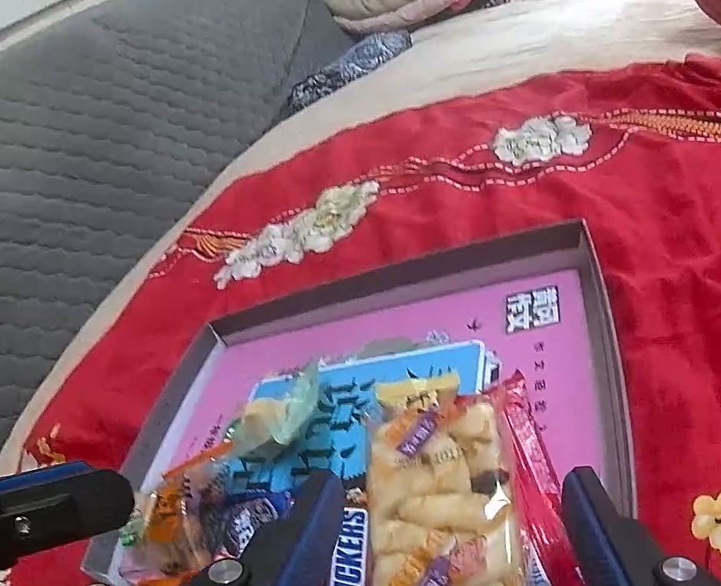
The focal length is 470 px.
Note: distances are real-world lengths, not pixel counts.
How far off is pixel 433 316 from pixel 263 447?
12.9 centimetres

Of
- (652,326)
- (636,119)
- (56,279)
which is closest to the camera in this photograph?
(652,326)

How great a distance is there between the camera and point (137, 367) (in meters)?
0.45

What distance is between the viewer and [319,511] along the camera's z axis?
10.1 cm

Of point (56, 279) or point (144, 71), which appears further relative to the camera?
point (144, 71)

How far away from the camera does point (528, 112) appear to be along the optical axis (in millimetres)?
462

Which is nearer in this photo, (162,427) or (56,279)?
(162,427)

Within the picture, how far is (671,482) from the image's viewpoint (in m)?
0.14

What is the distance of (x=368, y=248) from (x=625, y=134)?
0.778ft

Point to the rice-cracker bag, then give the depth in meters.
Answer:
(450, 533), 0.118 meters

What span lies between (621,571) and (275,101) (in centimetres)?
137.7

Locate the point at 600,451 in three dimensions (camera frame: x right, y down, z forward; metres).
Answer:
(0.094, 0.062, 0.162)

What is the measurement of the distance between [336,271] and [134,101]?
2.705 ft

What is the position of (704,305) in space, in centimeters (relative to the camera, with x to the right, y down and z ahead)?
(16.1, 0.1, 18.1)

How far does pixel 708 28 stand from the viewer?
53.6cm

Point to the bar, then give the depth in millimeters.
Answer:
[352,567], 162 millimeters

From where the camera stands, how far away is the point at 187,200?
0.97m

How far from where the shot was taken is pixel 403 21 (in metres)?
1.62

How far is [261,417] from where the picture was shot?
0.808ft
